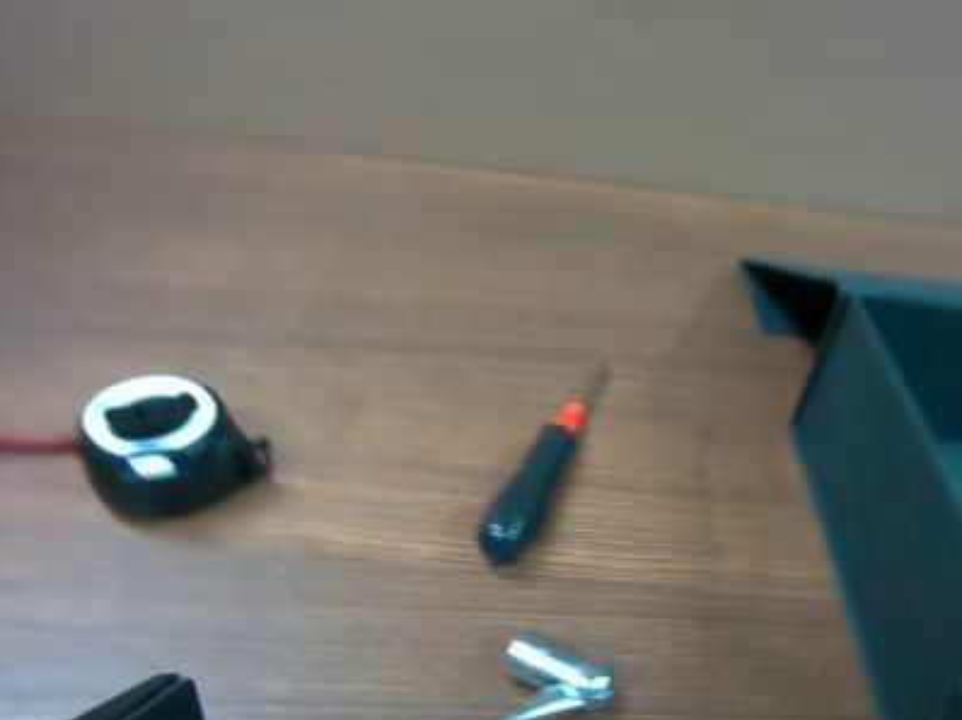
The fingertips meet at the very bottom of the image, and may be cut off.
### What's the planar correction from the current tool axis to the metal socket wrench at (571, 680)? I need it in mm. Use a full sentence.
Aligning the claw with the metal socket wrench at (571, 680) in the tool frame takes 1 millimeter left and 110 millimeters down.

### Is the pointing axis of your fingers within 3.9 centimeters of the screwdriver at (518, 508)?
No.

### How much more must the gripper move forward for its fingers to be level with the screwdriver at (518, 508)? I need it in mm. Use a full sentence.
In the pointing direction, the distance still to close between the jaws and the screwdriver at (518, 508) is 188 millimeters.

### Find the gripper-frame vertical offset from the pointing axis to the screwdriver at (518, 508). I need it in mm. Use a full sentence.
For the arm to point straight at the screwdriver at (518, 508), its up/down shift in the end effector's frame is 85 millimeters down.

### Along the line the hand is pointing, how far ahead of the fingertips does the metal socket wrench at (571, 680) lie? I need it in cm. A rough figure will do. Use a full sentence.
Along the tool axis, the metal socket wrench at (571, 680) sits beyond the tool tip by 12 centimeters.

